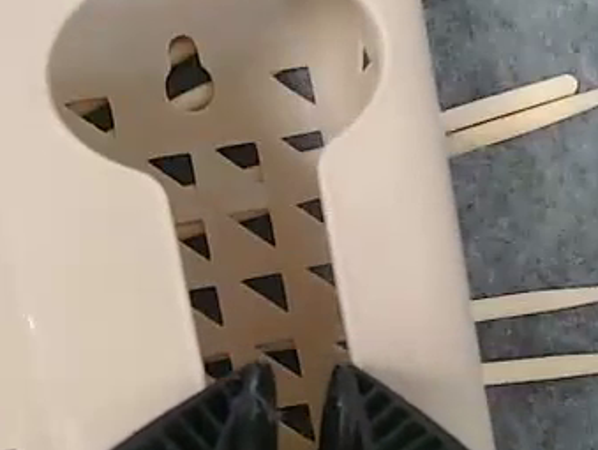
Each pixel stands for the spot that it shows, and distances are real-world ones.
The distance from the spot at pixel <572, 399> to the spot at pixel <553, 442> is 0.5in.
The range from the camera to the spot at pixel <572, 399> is 7.8in.
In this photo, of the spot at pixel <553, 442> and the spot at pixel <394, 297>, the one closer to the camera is the spot at pixel <394, 297>.
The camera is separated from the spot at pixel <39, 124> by 5.2in.
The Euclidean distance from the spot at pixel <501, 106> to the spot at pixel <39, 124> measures 4.6in.
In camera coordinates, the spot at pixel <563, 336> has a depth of 7.8in.
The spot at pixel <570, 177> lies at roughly 8.0in from the camera.
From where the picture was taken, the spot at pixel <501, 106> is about 7.9in away.
